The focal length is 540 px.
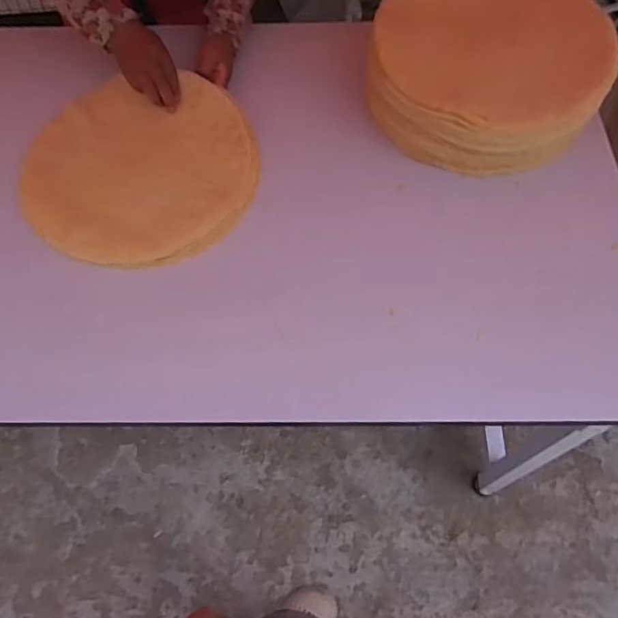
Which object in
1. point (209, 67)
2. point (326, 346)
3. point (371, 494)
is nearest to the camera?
point (326, 346)

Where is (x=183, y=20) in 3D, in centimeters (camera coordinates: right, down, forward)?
(-25.7, -59.0, 109.5)

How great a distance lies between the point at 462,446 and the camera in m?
1.359

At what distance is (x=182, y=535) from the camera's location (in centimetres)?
131.9

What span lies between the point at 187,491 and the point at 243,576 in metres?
0.244

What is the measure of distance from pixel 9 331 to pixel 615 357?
83.4 cm

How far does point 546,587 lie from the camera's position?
1.230 meters

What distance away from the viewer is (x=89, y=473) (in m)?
1.370

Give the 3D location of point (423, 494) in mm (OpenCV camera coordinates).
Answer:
(284, 458, 1326)

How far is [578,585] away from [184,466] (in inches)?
38.63

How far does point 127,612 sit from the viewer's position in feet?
4.037

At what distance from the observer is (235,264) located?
2.584ft

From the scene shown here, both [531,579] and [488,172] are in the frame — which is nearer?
[488,172]

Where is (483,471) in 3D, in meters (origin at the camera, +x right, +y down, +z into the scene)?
(0.430, 0.401, 1.322)

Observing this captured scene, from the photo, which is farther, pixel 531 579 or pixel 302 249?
pixel 531 579

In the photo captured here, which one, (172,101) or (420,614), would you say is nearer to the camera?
(172,101)

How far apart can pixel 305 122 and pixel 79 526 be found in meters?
1.092

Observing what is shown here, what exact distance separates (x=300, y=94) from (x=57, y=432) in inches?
41.47

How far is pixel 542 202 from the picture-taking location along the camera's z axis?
82.6cm

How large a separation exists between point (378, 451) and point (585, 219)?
792 mm

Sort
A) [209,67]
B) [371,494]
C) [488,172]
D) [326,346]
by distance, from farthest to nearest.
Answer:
1. [371,494]
2. [209,67]
3. [488,172]
4. [326,346]

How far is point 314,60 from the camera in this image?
966 millimetres

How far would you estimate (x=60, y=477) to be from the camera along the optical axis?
135.9 centimetres
